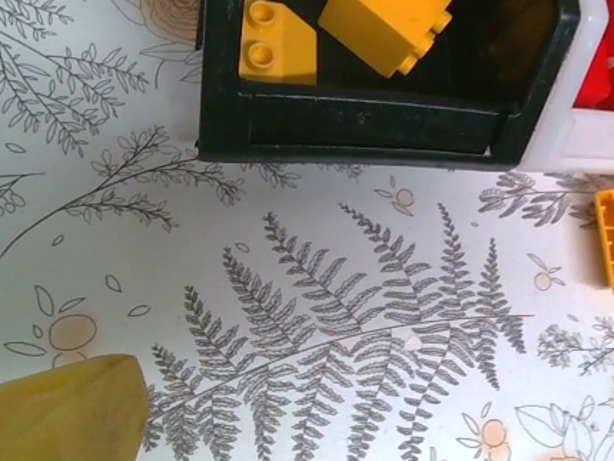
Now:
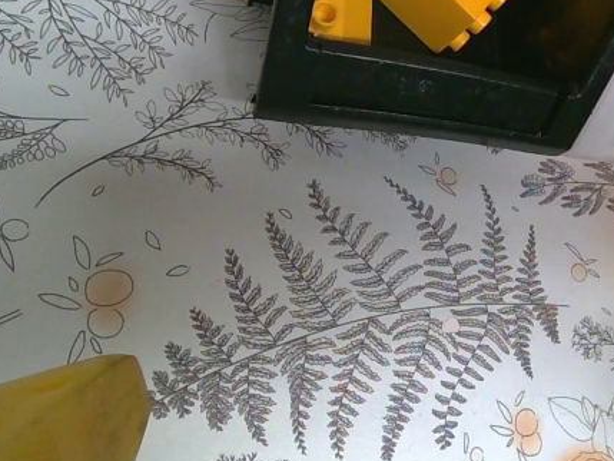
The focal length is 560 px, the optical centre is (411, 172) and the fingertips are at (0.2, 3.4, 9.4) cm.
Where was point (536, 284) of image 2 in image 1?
[499, 297]
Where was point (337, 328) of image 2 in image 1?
[298, 354]
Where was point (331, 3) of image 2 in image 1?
[267, 45]
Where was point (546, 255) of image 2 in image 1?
[508, 267]
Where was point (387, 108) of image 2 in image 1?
[328, 141]
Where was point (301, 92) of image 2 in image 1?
[240, 135]
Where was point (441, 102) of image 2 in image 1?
[382, 131]
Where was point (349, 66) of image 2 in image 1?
[285, 106]
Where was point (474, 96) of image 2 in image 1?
[414, 123]
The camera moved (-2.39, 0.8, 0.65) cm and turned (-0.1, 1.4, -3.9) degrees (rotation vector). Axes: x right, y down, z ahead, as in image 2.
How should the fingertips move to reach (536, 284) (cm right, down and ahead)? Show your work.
Match in image 1: (499, 297)
Lens distortion: small
With the camera's turn undone = (499, 297) rotated by (0.1, -1.4, 3.9) degrees = (476, 301)
Disparity in x = 476 - 536 = -60 px
Pixels from centre = 476 - 411 = 65 px
Depth = (focal length * move right - pixels from centre * move ahead) / disparity = (560 * (-2.39) - 65 * 0.65) / (-60) = (-1338.4 - 42.25) / (-60) = -1380.65 / (-60) = 23.0 cm
Right of the camera = (x - centre x) * depth / focal length = (536 - 411) * 23.0 / 560 = 5.1 cm
Down from the camera = (y - centre y) * depth / focal length = (284 - 172) * 23.0 / 560 = 4.6 cm
From the fingertips = (right, down, depth) - fingertips = (5.1, 4.6, 23.0) - (0.2, 3.4, 9.4) = (4.9, 1.2, 13.6) cm
Between the fingers? no
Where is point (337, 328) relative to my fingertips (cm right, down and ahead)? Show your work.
Match in image 1: (298, 354)
Lens distortion: small
With the camera's turn undone = (298, 354) rotated by (0.1, -1.4, 3.9) degrees = (272, 345)
Disparity in x = 272 - 337 = -65 px
Pixels from centre = 272 - 411 = -139 px
Depth = (focal length * move right - pixels from centre * move ahead) / disparity = (560 * (-2.39) - (-139) * 0.65) / (-65) = (-1338.4 - (-90.35)) / (-65) = -1248.05 / (-65) = 19.2 cm
Right of the camera = (x - centre x) * depth / focal length = (337 - 411) * 19.2 / 560 = -2.5 cm
Down from the camera = (y - centre y) * depth / focal length = (328 - 172) * 19.2 / 560 = 5.3 cm
From the fingertips = (right, down, depth) - fingertips = (-2.5, 5.3, 19.2) - (0.2, 3.4, 9.4) = (-2.7, 1.9, 9.8) cm
Between the fingers? no
